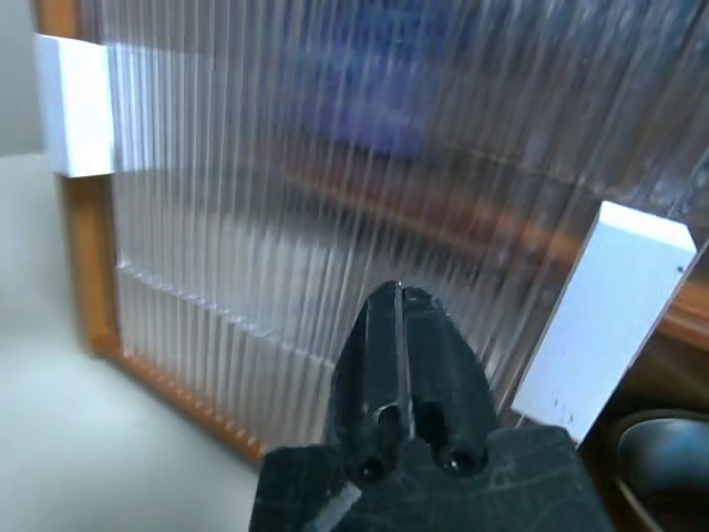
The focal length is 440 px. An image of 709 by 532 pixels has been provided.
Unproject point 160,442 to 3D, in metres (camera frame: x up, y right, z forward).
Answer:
(-0.092, -0.099, 0.224)

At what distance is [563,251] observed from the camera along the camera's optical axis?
0.364 ft

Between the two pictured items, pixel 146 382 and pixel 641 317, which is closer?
pixel 641 317

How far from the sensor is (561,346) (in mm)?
108

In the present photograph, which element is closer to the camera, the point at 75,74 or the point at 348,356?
the point at 348,356

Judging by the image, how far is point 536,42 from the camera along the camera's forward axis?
0.10 metres

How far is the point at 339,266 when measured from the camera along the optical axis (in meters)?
0.15

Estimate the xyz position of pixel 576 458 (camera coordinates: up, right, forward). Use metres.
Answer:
(-0.027, 0.032, 0.061)

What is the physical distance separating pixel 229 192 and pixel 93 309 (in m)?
0.11

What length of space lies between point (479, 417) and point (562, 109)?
7.8cm

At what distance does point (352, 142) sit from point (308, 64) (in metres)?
0.03

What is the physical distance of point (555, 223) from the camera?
0.364ft

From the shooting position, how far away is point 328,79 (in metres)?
0.13

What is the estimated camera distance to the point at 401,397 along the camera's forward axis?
69mm

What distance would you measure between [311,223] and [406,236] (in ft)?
0.12

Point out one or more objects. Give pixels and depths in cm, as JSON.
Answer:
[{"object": "white handle", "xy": [603, 323], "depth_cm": 10.2}]

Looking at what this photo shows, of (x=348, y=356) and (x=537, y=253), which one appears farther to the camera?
(x=537, y=253)

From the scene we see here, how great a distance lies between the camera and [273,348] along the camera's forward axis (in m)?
0.18
